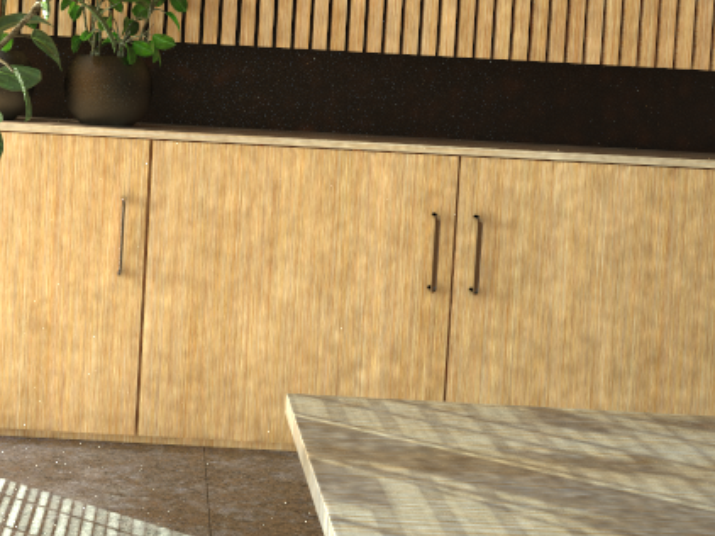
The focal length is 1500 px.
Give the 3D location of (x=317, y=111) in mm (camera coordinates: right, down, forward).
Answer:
(-179, -709, 6805)

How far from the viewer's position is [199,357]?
6.07 metres

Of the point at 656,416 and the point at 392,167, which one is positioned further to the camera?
the point at 392,167

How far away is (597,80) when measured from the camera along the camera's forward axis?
694 centimetres

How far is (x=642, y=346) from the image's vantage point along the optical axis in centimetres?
628

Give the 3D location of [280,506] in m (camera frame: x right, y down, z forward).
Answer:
(-0.28, 0.84, 5.41)

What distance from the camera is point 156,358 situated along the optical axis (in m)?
6.05

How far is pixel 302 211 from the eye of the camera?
604cm

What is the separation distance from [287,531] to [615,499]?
9.66ft

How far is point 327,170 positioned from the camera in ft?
19.8

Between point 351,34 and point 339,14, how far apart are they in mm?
103

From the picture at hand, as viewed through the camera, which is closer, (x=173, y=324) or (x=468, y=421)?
(x=468, y=421)

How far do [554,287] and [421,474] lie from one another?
3942mm

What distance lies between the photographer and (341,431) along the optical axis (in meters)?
2.57

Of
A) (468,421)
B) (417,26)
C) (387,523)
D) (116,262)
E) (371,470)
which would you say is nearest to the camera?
(387,523)

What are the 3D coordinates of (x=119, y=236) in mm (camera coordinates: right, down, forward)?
(-935, -120, 5870)

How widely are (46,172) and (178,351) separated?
0.90m

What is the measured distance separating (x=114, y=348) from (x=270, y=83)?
1491mm

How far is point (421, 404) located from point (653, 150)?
4391 mm

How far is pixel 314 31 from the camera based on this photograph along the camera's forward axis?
656 cm

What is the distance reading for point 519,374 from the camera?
6234mm

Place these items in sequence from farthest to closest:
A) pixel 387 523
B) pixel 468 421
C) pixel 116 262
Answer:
pixel 116 262, pixel 468 421, pixel 387 523
